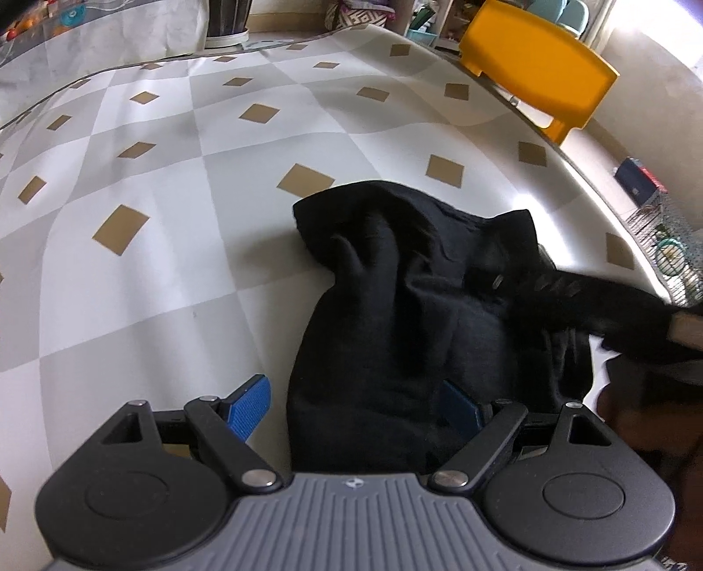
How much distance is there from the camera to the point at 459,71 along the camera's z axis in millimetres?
471

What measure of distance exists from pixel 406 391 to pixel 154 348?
16.3cm

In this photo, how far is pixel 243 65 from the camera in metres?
0.519

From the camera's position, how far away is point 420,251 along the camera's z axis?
9.28 inches

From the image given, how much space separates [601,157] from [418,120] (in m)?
1.864

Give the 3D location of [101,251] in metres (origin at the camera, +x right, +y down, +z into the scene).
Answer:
(-0.205, -0.043, 0.206)

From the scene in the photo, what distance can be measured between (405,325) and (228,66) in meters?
0.663

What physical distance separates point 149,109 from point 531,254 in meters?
0.568

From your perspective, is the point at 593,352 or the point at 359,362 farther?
the point at 593,352

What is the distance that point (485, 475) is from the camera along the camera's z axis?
63 mm

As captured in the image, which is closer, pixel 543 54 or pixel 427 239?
pixel 427 239

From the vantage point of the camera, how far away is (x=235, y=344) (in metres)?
0.200

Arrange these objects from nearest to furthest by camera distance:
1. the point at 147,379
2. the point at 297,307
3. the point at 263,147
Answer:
the point at 147,379
the point at 297,307
the point at 263,147

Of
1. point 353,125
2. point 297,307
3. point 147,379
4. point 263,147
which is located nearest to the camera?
point 147,379

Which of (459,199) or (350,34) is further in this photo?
(350,34)

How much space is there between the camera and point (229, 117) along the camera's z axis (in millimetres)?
368

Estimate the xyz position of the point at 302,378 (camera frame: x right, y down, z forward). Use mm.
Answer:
(-30, 43, 188)

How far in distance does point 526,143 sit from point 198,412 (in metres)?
0.514

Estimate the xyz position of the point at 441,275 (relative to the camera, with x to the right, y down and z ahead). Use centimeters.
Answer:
(6.4, -2.2, 23.2)

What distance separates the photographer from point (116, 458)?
0.056 metres

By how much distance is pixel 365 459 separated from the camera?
16.2 cm

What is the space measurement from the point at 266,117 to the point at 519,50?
46.8cm

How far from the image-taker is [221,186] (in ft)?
0.864
